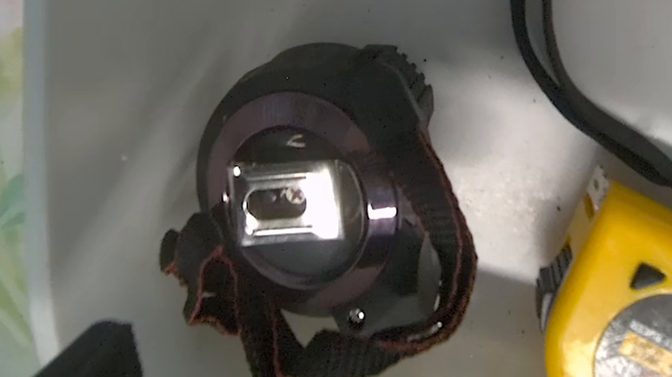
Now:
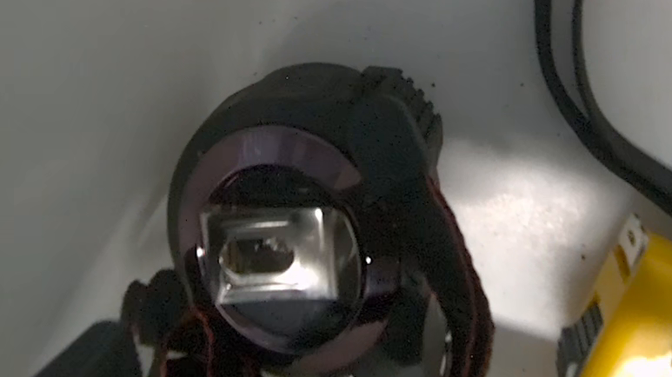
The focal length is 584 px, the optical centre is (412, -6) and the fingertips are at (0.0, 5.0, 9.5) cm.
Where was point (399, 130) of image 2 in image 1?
[396, 96]
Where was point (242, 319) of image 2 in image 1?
[262, 261]
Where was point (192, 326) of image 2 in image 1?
[220, 267]
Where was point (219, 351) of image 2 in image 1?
[243, 288]
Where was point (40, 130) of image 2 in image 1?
[96, 95]
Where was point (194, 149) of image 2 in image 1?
[220, 115]
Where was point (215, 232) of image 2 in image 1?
[239, 184]
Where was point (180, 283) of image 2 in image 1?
[211, 225]
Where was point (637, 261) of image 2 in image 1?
[601, 204]
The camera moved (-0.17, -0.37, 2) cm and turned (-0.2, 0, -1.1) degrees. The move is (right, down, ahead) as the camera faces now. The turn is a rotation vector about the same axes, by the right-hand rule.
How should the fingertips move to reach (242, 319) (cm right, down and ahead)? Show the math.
Same point in image 1: (262, 261)
Lens distortion: small
Corrected for the turn = (262, 261) rotated by (0.2, 0, 1.1) degrees = (257, 256)
Parallax in y = 256 - 319 = -63 px
Pixels from centre = 256 - (-6) = 262 px
Depth = (focal length * move down - pixels from centre * move ahead) / parallax = (584 * (-0.37) - 262 * 2) / (-63) = (-216.08 - 524) / (-63) = -740.08 / (-63) = 11.7 cm
Right of the camera ≈ -3.4 cm
Down from the camera ≈ 6.1 cm
Offset = (right, down, depth) - fingertips = (-3.4, 6.1, 11.7) - (0.0, 5.0, 9.5) = (-3.4, 1.1, 2.2) cm
Would the fingertips close on that exact spot? no
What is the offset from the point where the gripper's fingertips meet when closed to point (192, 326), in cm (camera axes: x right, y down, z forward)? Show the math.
Same point in image 1: (220, 267)
Lens distortion: small
Corrected for the turn = (220, 267) rotated by (0.2, 0, 1.1) degrees = (215, 261)
Parallax in y = 261 - 326 = -65 px
Pixels from centre = 261 - (-6) = 267 px
Depth = (focal length * move down - pixels from centre * move ahead) / parallax = (584 * (-0.37) - 267 * 2) / (-65) = (-216.08 - 534) / (-65) = -750.08 / (-65) = 11.5 cm
Right of the camera ≈ -4.3 cm
Down from the camera ≈ 6.1 cm
Offset = (right, down, depth) - fingertips = (-4.3, 6.1, 11.5) - (0.0, 5.0, 9.5) = (-4.3, 1.1, 2.0) cm
Would the fingertips close on that exact spot? maybe
